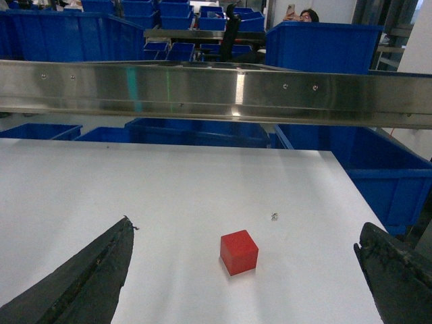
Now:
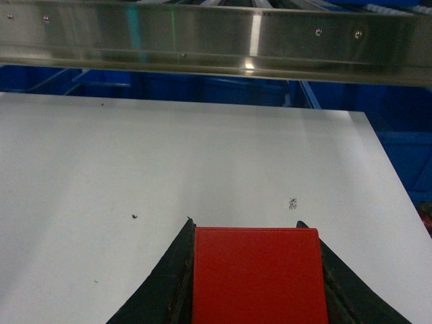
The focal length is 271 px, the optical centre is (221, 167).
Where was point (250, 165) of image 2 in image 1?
[237, 189]
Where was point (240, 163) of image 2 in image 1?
[228, 188]
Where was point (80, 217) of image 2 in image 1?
[88, 230]
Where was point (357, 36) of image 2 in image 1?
[314, 88]
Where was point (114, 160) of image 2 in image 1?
[118, 187]
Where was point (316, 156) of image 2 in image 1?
[293, 182]
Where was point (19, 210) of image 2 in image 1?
[32, 225]
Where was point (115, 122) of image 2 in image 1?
[119, 160]
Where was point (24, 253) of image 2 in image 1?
[37, 258]
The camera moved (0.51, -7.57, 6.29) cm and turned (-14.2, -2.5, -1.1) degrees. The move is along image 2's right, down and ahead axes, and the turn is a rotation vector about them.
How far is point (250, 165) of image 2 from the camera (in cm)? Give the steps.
In image 1: (237, 189)
Lens distortion: small
With the camera's turn undone = (237, 189) rotated by (14.2, 2.5, 1.1) degrees = (249, 122)
Shift in y = 122 - 165 = -43 px
Pixels from centre = 122 - 167 = -45 px
Depth = (focal length * move down - pixels from centre * move ahead) / shift = (271 * (-7.57) - (-45) * 6.29) / (-43) = (-2051.47 - (-283.05)) / (-43) = -1768.42 / (-43) = 41.1 cm
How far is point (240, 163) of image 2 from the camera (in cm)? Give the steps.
In image 1: (228, 188)
Lens distortion: small
With the camera's turn undone = (228, 188) rotated by (14.2, 2.5, 1.1) degrees = (240, 121)
Shift in y = 121 - 163 = -42 px
Pixels from centre = 121 - 167 = -46 px
Depth = (focal length * move down - pixels from centre * move ahead) / shift = (271 * (-7.57) - (-46) * 6.29) / (-42) = (-2051.47 - (-289.34)) / (-42) = -1762.13 / (-42) = 42.0 cm
